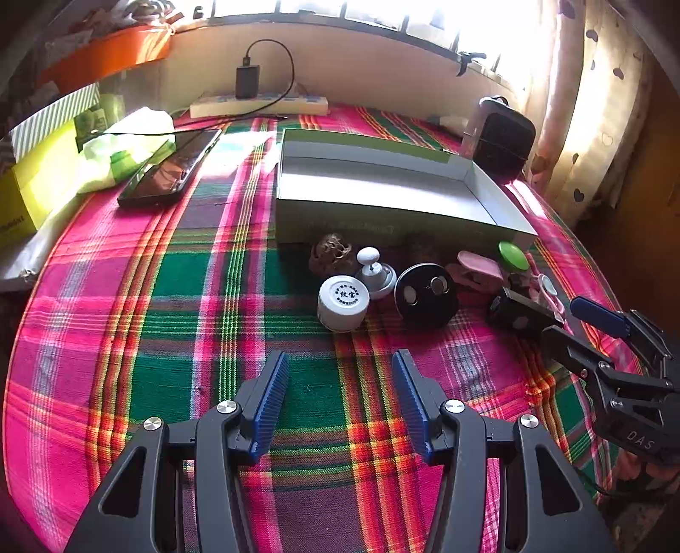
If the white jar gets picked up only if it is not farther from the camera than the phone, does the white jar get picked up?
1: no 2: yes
2: yes
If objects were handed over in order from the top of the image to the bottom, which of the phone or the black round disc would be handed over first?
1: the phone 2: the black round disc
1: the phone
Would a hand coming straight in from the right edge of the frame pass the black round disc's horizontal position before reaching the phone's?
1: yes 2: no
1: yes
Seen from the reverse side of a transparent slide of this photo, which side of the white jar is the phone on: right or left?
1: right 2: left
1: right
